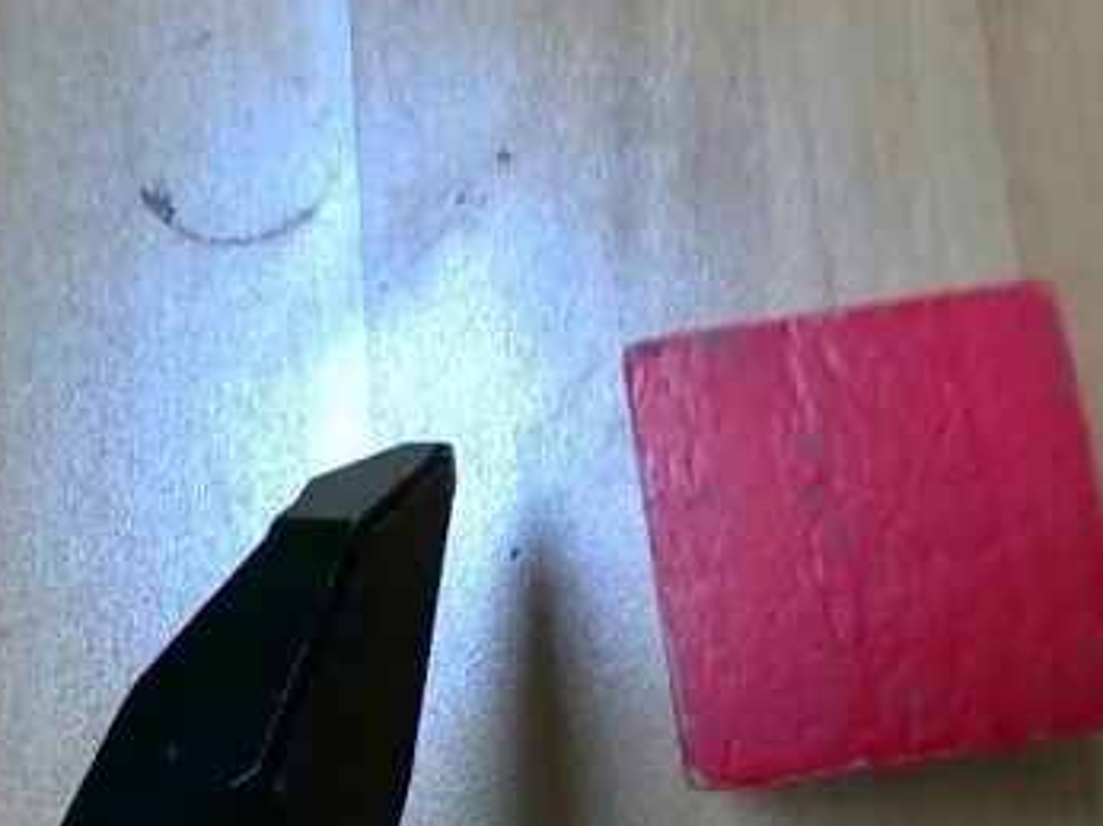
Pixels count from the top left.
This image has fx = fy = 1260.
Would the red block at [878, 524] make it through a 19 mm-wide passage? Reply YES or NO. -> NO
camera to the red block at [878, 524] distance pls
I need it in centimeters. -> Roughly 11 cm from the viewpoint.
